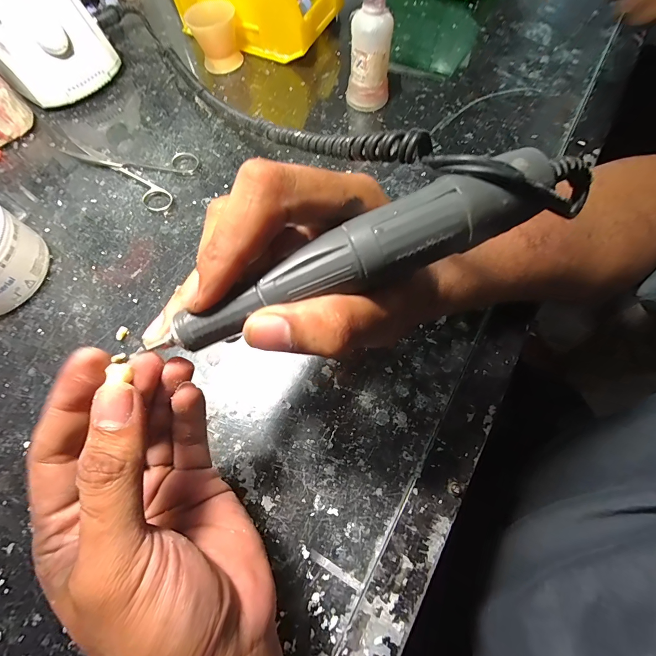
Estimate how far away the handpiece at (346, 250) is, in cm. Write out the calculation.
Edge pixels: (142, 349), (589, 185)
Actual span across the view: about 17.4 cm
Span in the image = sqrt((589 - 142)^2 + (349 - 185)^2) = 476 px
Focal length: about 330 px
Depth = focal length * actual span / span in the image = 330 * 17.4 / 476 = 12.1 cm
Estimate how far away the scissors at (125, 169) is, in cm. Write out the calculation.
Edge pixels: (59, 150), (199, 166)
Actual span across the view: about 13.9 cm
Span in the image = sqrt((199 - 59)^2 + (166 - 150)^2) = 141 px
Depth = focal length * actual span / span in the image = 330 * 13.9 / 141 = 32.5 cm
